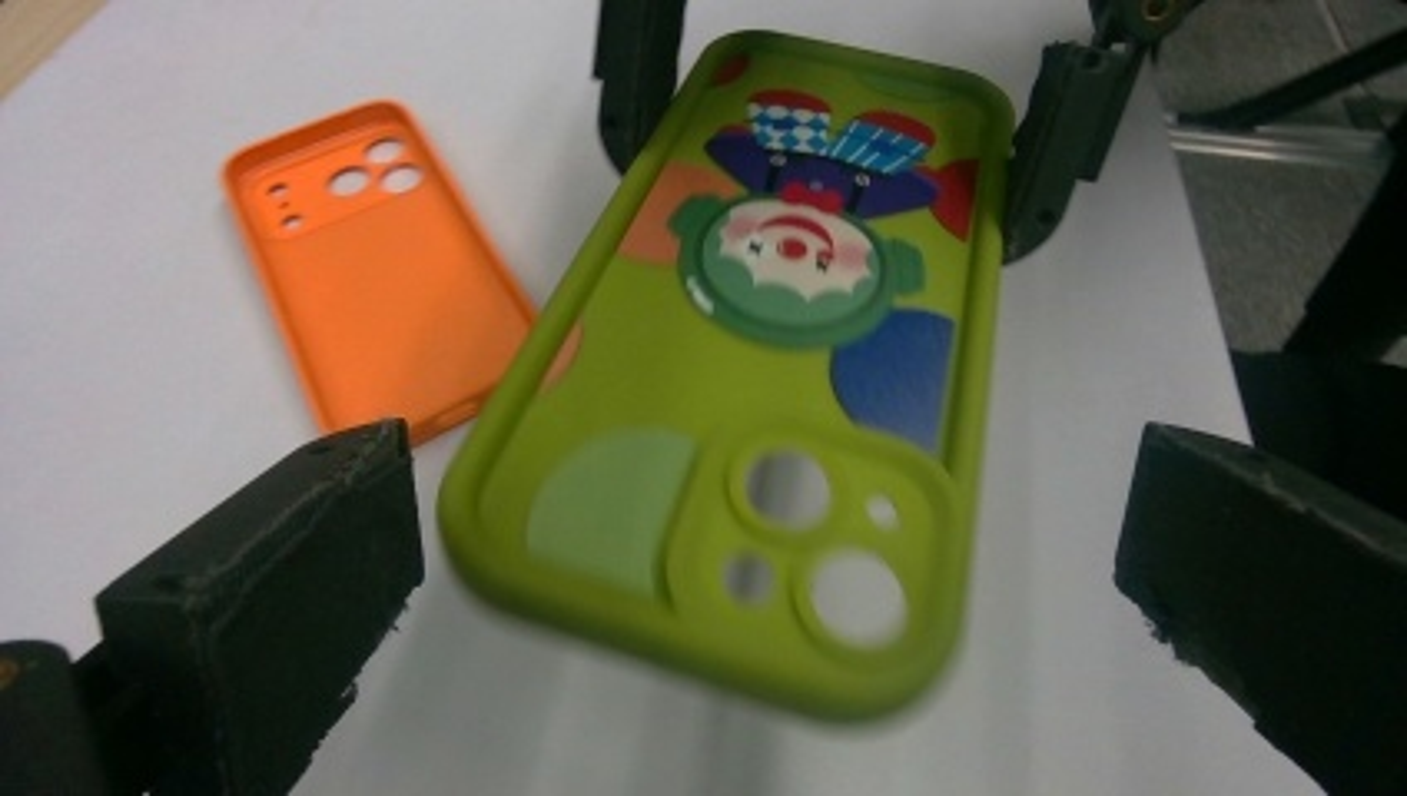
Q1. will need to grip the orange case, how wide is it
Measure in inches.
A1. Looks like 2.9in.

Q2. depth of the orange case
Measure in inches.
A2. It's about 10.1in away.

